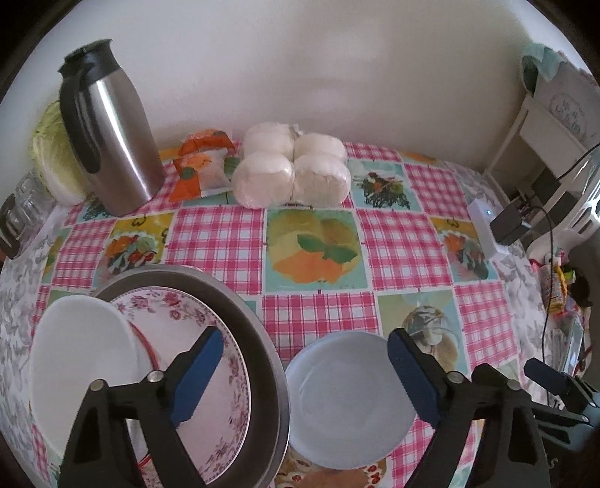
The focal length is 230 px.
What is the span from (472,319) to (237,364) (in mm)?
295

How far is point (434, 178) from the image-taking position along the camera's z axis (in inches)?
14.86

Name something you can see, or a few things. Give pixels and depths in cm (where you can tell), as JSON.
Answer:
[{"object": "cabbage", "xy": [53, 165]}, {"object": "orange packet", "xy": [203, 165], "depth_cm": 27.6}, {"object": "round metal tray", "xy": [259, 330], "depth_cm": 17.0}, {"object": "floral plate", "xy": [212, 400], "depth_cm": 15.6}, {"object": "white plate", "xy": [83, 360]}, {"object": "pale blue bowl", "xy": [349, 398], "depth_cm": 17.8}]

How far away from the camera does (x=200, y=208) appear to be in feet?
0.950

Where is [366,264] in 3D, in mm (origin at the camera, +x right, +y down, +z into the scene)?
(76, 1, 271)

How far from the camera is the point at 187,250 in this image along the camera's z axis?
0.845 ft

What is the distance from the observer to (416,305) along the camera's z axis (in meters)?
0.251

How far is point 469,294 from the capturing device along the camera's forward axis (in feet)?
0.868

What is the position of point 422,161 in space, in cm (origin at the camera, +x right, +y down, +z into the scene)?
(24.4, -21.0, 39.6)

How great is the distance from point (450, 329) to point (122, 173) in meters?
0.487

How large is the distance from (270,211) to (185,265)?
12.9 centimetres

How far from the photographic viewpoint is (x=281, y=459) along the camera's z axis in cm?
11.7

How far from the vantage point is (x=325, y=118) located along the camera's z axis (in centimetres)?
38.9

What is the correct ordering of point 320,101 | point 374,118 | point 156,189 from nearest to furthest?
point 156,189 < point 320,101 < point 374,118

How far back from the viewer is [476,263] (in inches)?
11.48

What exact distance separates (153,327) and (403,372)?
0.211 metres

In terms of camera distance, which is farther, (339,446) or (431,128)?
(431,128)

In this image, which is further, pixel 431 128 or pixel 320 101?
pixel 431 128
